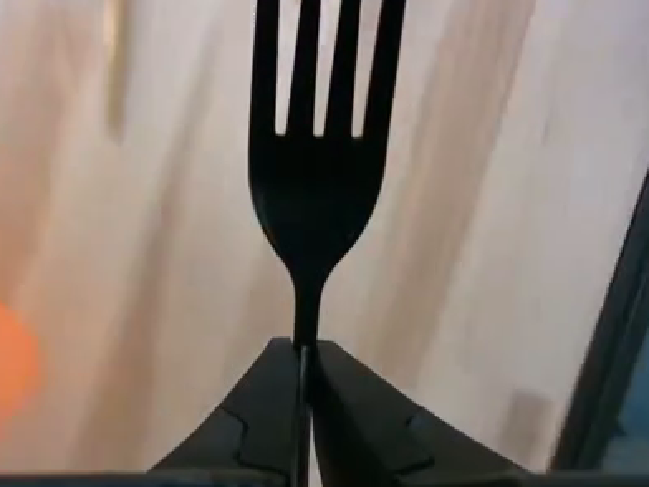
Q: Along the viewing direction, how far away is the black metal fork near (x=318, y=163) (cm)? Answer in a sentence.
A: Measured from the camera, the black metal fork near (x=318, y=163) is 9.6 cm away.
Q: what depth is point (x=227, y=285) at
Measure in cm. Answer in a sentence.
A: Looking through the camera, point (x=227, y=285) is about 21.7 cm away.
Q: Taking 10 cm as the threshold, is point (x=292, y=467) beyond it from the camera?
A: nope
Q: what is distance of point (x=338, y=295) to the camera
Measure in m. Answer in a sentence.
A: The z-distance from the camera to point (x=338, y=295) is 0.224 m.
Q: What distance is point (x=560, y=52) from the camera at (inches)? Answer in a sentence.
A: Looking through the camera, point (x=560, y=52) is about 9.5 in away.
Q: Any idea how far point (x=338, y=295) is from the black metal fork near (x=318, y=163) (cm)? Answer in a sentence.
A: The distance separating point (x=338, y=295) and the black metal fork near (x=318, y=163) is roughly 13.3 cm.
